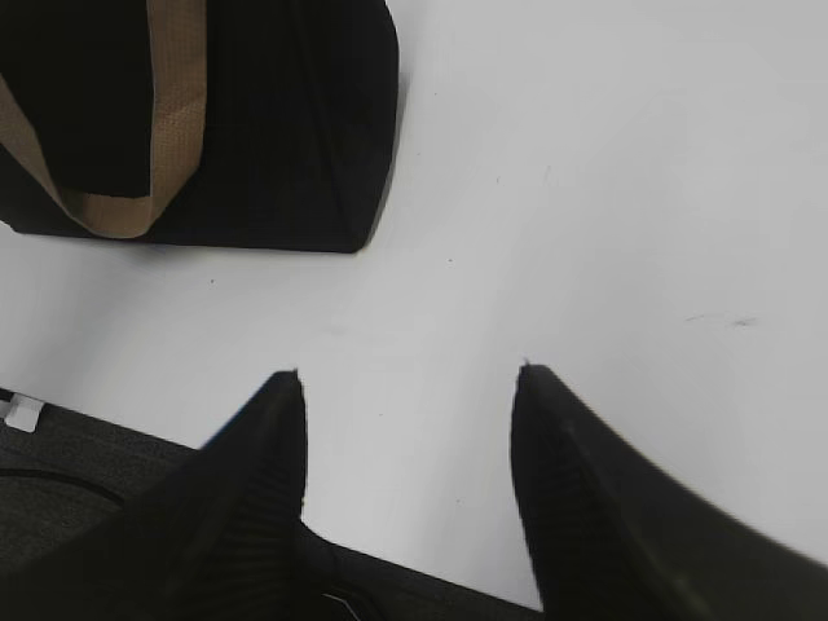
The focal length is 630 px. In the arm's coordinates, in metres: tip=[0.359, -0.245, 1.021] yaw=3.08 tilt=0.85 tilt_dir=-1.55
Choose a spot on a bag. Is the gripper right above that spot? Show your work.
Bag: at (272, 128)
Spot straight below the gripper: (447, 520)
Error right in the picture ≈ -0.080 m
Error up in the picture ≈ 0.183 m
Picture right, in the arm's axes = (cos(yaw), sin(yaw)) = (cos(3.08), sin(3.08)) = (-0.998, 0.062)
Picture up, in the arm's axes = (-sin(yaw), cos(yaw)) = (-0.062, -0.998)
Move = error right × picture right + error up × picture up = -0.080 × (-0.998, 0.062) + 0.183 × (-0.062, -0.998) = (0.068, -0.188) m
Target = tip + move = (0.359, -0.245) + (0.068, -0.188) = (0.427, -0.433) m
Length of the move = √(0.068² + (-0.188)²) = 0.200 m
Lined up (within 0.02 m)? 0.200 ≥ 0.02, so no
